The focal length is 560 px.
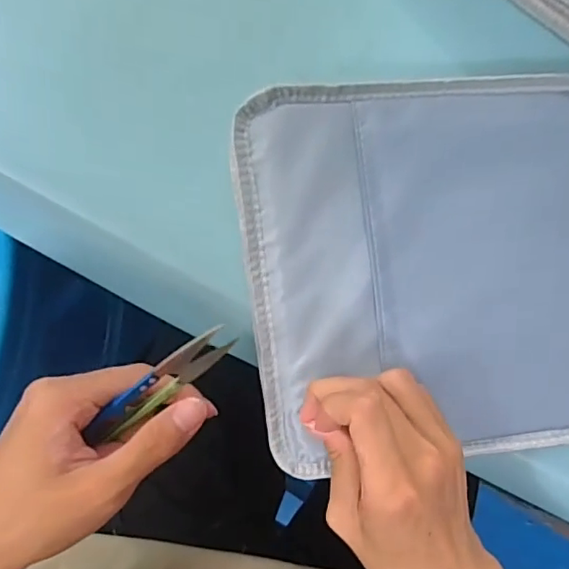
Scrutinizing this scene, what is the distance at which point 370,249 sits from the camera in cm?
34.1

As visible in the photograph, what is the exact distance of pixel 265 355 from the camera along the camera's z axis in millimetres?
333

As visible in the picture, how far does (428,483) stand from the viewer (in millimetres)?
259

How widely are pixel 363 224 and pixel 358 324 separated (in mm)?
59

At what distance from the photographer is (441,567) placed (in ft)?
0.896

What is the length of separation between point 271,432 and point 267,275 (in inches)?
3.67

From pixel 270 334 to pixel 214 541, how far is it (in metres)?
0.247

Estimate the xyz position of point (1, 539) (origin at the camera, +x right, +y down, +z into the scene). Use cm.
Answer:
(-13.7, 12.6, 26.3)

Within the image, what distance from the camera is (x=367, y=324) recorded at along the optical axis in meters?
0.336

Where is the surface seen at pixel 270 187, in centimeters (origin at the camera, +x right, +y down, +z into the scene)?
(-0.6, -5.0, 34.5)

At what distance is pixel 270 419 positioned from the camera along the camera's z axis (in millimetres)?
331

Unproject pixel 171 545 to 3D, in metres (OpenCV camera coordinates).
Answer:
(-0.096, 0.231, 0.462)

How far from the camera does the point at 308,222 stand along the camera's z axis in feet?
1.132

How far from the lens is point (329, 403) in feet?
0.895

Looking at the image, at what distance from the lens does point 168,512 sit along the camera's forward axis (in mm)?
462
